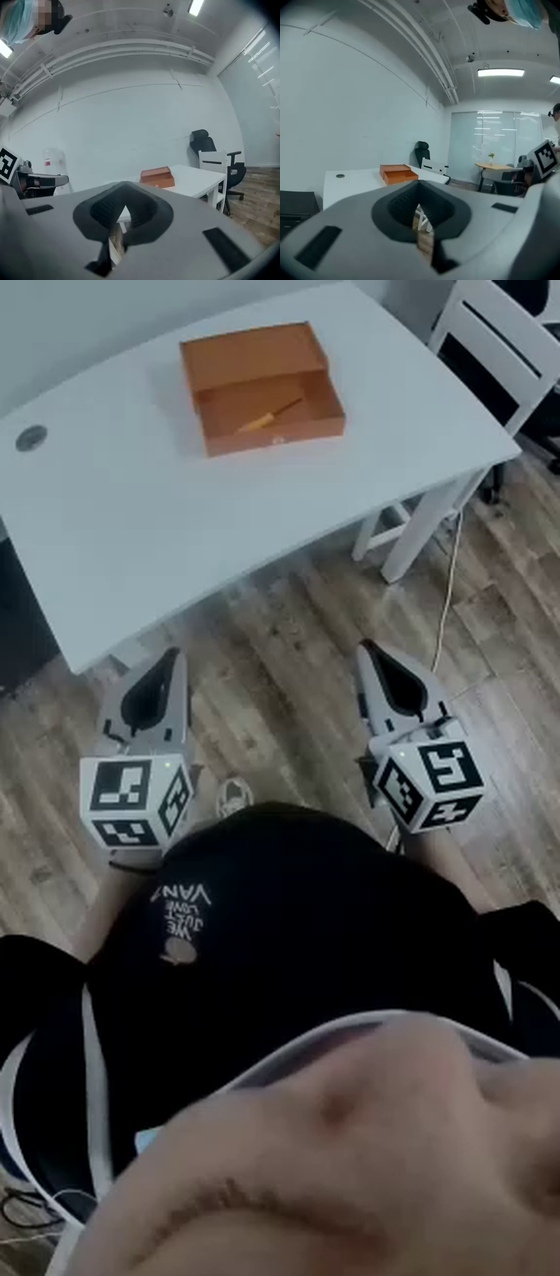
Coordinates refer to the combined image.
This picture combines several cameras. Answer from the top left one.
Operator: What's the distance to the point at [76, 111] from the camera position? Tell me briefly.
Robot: I'd estimate 1.11 meters.
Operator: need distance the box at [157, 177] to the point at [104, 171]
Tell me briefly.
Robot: Straight line: 0.79 meters.
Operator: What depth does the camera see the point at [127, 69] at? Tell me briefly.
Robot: It's 1.40 meters away.
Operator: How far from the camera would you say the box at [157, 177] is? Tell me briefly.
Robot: That's 0.61 meters.
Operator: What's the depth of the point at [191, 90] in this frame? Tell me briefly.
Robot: Close to 1.50 meters.
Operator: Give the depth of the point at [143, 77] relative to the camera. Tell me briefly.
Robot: 1.39 meters from the camera.
